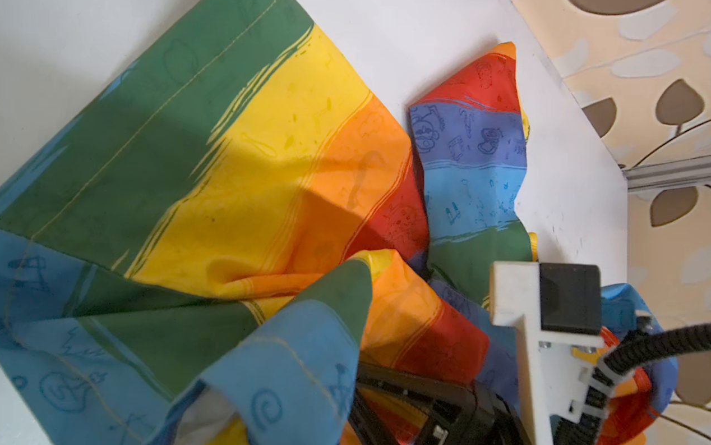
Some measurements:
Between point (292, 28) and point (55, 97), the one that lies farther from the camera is point (292, 28).
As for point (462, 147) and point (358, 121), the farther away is point (462, 147).
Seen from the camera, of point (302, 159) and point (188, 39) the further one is point (302, 159).
